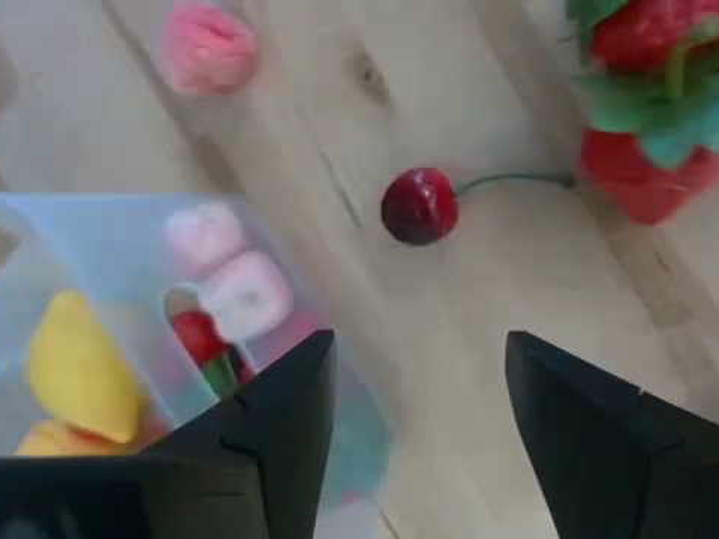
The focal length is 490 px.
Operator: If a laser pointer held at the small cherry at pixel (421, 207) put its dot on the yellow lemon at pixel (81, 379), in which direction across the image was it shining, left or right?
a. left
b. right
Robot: a.
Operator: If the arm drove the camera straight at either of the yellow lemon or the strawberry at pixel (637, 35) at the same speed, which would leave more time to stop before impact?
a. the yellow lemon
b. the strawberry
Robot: a.
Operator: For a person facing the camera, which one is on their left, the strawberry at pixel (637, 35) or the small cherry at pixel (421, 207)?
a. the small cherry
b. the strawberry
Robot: b.
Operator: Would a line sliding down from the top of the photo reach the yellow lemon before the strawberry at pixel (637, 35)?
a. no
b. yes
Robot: a.
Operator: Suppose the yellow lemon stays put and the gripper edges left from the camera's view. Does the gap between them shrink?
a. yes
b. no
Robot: a.
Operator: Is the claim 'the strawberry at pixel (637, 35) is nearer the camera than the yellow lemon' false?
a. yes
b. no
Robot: b.
